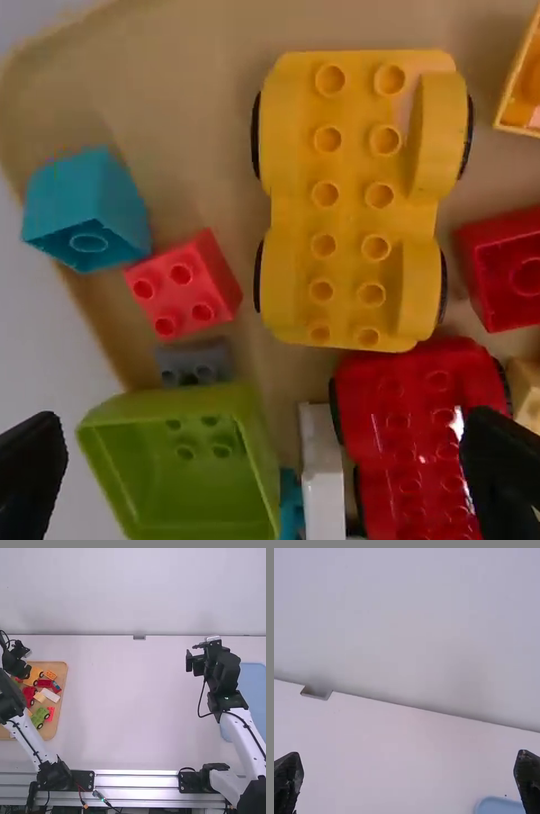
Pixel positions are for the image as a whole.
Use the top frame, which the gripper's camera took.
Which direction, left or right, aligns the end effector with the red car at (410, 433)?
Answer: right
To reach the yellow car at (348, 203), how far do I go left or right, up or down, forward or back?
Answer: 2.6 centimeters to the right, 3.3 centimeters up, 6.1 centimeters forward
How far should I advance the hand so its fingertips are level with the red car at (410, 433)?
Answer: 5.0 centimeters
